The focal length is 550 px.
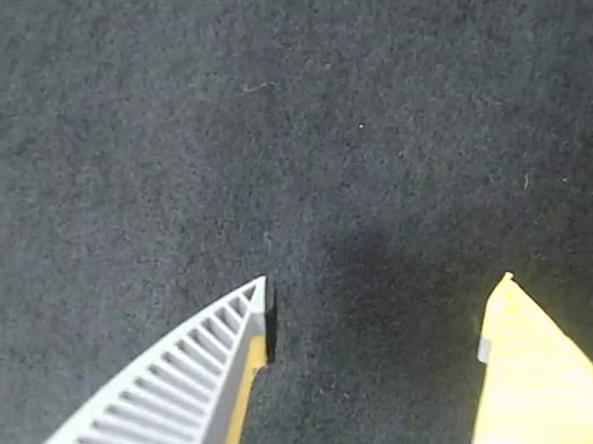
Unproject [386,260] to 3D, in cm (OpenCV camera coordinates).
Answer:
(2.5, 1.1, 15.0)

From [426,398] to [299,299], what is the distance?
0.142 feet

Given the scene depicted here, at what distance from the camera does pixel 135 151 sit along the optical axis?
0.514 feet

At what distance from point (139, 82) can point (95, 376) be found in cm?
8.5

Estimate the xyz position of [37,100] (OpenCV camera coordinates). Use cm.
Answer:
(-7.5, -3.5, 15.9)

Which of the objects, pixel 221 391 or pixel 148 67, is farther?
pixel 148 67

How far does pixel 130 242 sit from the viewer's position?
0.516 ft

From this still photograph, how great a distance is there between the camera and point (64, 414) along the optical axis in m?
0.16

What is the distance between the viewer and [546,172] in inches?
5.72

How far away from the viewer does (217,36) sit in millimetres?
154

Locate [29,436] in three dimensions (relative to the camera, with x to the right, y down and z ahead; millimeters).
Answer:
(-77, 62, 161)

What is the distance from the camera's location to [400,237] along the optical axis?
0.491ft

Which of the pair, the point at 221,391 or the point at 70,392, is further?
the point at 70,392

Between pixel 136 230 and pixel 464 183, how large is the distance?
3.64 inches

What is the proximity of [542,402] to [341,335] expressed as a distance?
0.07 m

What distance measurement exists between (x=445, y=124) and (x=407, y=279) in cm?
4.3

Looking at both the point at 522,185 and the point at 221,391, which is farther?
the point at 522,185

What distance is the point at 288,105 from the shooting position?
0.15 metres

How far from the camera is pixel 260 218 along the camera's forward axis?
0.15 meters

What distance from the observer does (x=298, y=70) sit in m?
0.15

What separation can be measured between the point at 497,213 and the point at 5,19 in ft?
0.49
